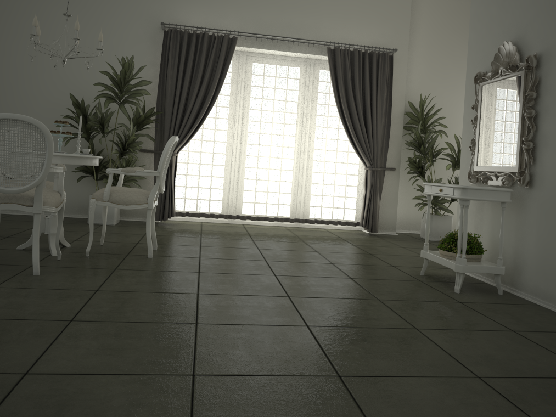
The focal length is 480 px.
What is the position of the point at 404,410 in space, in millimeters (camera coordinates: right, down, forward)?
(450, 713, 1795)

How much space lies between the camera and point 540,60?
3.55 m

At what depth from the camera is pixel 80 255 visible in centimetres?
406

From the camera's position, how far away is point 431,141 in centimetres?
673

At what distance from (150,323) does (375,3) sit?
5959 mm

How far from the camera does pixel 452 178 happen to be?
755 centimetres

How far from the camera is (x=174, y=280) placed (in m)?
3.44

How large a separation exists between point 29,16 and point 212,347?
5.82 meters

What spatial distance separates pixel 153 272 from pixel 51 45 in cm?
422

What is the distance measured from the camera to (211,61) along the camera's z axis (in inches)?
248

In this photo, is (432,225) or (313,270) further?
(432,225)

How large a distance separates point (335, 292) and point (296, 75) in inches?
160

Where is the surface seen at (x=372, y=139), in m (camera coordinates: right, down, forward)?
(1.33, -0.97, 6.72)

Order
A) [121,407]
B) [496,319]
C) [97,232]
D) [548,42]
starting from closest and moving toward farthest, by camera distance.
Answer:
1. [121,407]
2. [496,319]
3. [548,42]
4. [97,232]

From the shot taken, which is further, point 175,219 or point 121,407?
point 175,219

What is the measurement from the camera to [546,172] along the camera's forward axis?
349cm

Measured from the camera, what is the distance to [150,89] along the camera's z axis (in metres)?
6.46

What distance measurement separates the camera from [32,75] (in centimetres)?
622

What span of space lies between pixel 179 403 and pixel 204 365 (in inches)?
13.1

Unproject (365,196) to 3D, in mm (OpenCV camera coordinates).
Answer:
(1229, -168, 6798)

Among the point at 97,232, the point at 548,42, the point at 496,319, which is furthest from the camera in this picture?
the point at 97,232

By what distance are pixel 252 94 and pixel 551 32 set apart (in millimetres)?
3954

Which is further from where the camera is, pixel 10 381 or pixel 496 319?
pixel 496 319
